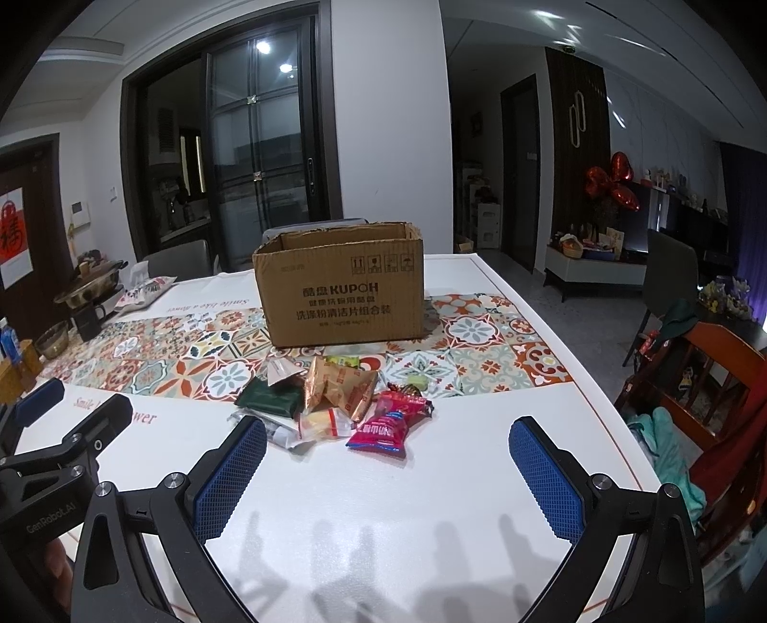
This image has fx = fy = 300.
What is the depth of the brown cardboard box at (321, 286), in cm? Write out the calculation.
True size: about 23.0 cm
Endpoints: (259, 291), (423, 278)
Apparent size = sqrt((423 - 259)^2 + (291 - 278)^2) = 165 px
Distance = focal length * true size / apparent size = 300 * 23.0 / 165 = 41.8 cm
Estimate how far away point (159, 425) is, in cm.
29.2
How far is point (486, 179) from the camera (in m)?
3.522
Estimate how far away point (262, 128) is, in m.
1.311
